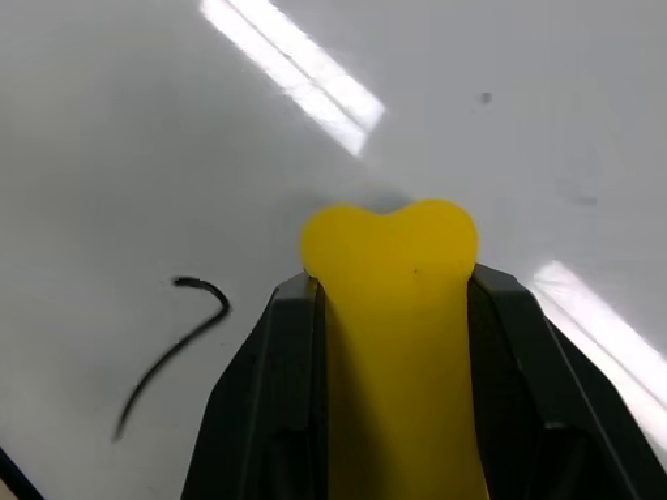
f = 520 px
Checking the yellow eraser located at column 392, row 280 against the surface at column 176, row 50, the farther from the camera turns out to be the surface at column 176, row 50.
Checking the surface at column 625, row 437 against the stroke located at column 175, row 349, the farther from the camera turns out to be the stroke located at column 175, row 349.
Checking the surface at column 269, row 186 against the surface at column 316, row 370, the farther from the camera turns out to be the surface at column 269, row 186.
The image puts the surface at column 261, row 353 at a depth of 7.2 cm.
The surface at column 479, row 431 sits 8.2 cm from the camera.
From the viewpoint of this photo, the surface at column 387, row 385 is 8.6 cm away.
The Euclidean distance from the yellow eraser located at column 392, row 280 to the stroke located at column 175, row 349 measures 5.8 cm.
